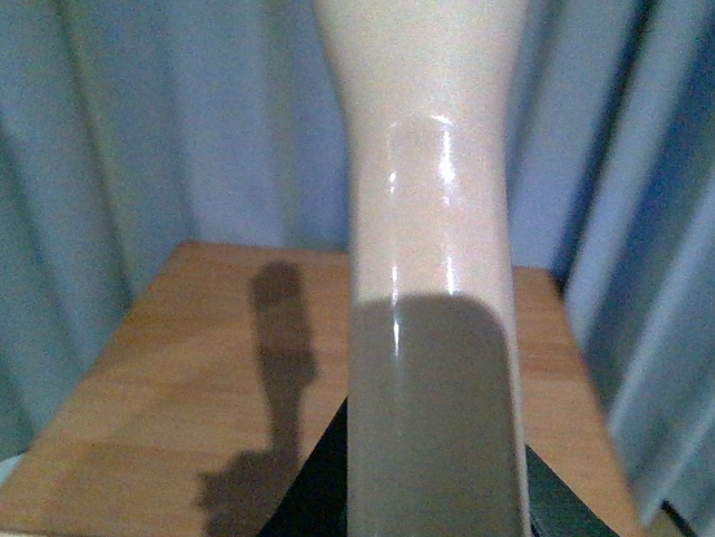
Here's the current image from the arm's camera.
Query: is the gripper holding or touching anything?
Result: A glossy off-white object, narrower in the middle and wider at the top, fills the view right at the gripper and looks to be held, though the contact itself isn't clear.
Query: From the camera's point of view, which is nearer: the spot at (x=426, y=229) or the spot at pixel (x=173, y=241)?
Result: The spot at (x=426, y=229)
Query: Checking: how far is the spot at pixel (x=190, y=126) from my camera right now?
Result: 22.9 in
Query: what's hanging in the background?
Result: Pale blue curtain-like fabric hangs in folds behind and beside the scene.
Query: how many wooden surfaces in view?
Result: There is one wooden surface in view.
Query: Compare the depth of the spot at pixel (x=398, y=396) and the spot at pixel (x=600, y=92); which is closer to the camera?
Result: The spot at pixel (x=398, y=396)
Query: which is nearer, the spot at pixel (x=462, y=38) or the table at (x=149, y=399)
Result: The spot at pixel (x=462, y=38)
